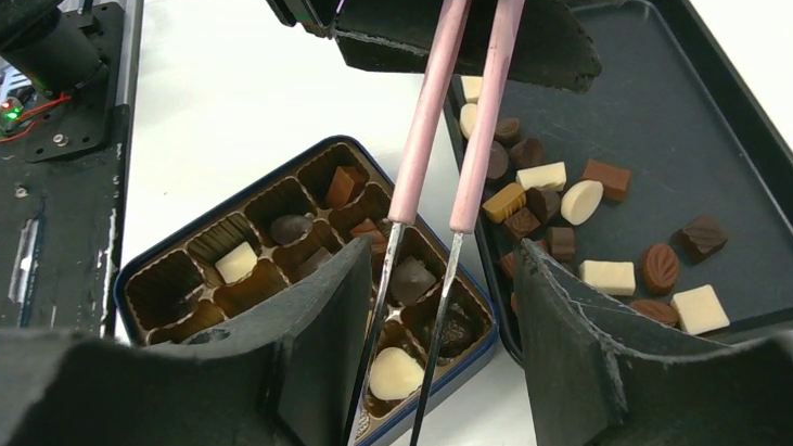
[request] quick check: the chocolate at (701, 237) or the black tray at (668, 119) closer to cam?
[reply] Closer: the chocolate
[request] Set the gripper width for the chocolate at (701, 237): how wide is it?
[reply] I'd put it at 1.1 inches.
